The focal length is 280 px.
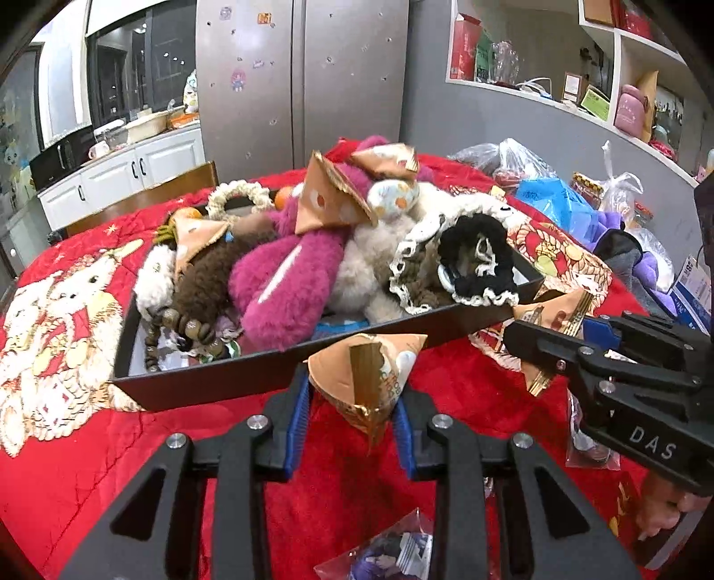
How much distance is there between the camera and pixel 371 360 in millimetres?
90

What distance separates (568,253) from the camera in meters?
0.26

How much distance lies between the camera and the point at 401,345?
0.342ft

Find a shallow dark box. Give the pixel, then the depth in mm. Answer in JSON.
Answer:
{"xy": [214, 384], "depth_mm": 131}

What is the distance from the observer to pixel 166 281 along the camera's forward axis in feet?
0.52

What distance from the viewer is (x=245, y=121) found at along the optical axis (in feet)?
2.91

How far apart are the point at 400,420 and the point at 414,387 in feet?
0.25

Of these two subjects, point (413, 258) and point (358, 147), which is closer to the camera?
point (413, 258)

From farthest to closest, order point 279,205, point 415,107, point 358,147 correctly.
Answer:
point 415,107 > point 279,205 > point 358,147

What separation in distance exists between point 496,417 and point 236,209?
11.99 inches

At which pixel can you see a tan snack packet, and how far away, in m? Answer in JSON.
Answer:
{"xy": [371, 379], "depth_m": 0.089}

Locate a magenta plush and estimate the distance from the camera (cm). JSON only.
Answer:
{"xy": [286, 286], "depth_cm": 13.2}

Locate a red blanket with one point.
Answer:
(67, 446)

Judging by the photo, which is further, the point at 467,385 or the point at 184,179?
the point at 184,179

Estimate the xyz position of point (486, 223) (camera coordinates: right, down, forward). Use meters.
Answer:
(0.083, -0.046, 0.149)

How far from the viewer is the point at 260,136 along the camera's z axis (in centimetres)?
95.7

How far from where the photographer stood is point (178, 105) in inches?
46.13

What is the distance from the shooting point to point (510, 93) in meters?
0.57

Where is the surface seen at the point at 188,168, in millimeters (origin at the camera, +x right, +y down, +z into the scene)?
(-917, -737, 1231)

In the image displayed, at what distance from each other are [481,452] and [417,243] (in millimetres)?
122

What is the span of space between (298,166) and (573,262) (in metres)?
1.13
